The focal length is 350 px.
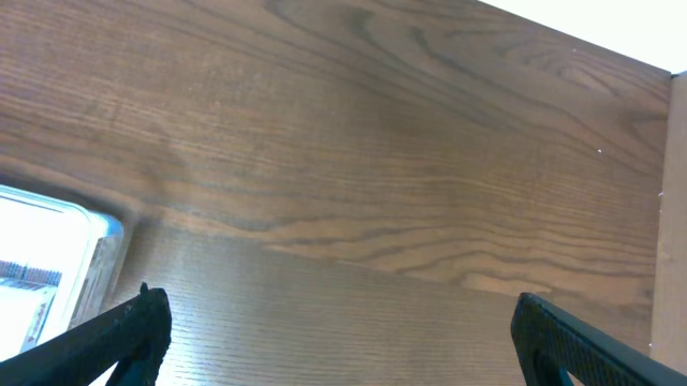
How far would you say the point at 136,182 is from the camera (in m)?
0.335

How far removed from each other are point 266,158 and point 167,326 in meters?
0.278

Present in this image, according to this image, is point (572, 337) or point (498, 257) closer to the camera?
point (572, 337)

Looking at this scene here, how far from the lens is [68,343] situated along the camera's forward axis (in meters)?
0.064

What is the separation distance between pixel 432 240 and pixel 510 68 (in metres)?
0.242

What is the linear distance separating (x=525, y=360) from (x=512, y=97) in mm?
414

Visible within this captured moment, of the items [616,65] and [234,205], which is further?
[616,65]

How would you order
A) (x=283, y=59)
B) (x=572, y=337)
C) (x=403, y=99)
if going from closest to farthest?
1. (x=572, y=337)
2. (x=283, y=59)
3. (x=403, y=99)

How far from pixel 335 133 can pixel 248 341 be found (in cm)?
23.1

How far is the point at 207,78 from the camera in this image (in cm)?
35.7

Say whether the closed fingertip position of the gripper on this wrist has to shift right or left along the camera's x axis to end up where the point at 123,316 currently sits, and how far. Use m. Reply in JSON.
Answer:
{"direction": "left", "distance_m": 0.048}

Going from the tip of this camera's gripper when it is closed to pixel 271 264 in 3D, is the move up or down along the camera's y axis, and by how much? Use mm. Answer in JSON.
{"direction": "down", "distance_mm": 39}

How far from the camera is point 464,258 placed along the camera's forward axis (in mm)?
399

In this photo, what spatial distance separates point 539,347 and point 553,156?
427mm

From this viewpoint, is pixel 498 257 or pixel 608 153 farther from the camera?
pixel 608 153

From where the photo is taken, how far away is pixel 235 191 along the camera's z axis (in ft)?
1.159

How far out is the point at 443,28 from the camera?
42.0 centimetres

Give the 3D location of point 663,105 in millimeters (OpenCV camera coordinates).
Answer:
(454, -121, 485)

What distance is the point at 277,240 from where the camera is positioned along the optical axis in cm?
35.7

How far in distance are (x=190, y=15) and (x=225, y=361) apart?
35.2 centimetres

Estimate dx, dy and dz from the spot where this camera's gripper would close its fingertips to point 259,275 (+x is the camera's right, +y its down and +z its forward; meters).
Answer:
(-0.082, 0.049, 0.256)

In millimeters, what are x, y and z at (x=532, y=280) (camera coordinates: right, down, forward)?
(232, 107, 416)

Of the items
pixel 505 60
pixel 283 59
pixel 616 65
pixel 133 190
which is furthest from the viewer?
pixel 616 65

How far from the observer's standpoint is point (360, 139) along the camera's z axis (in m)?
0.386

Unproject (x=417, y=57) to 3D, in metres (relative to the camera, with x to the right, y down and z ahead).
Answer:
(0.090, -0.158, 0.409)

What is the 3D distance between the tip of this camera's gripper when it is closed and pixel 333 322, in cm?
28.6

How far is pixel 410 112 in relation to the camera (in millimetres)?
402
